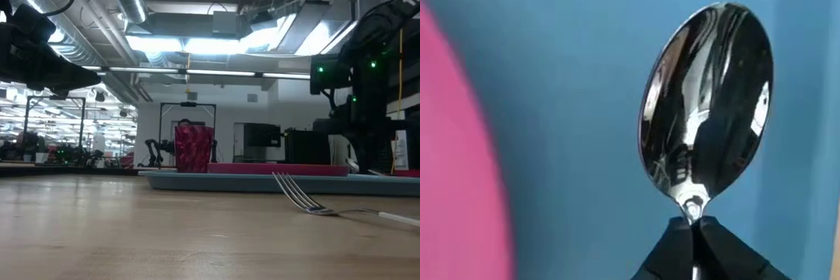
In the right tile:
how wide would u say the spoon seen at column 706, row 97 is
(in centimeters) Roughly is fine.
Approx. 4 cm

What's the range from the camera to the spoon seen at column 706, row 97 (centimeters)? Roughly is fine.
Approx. 10 cm

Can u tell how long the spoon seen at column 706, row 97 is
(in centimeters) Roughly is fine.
Approx. 6 cm

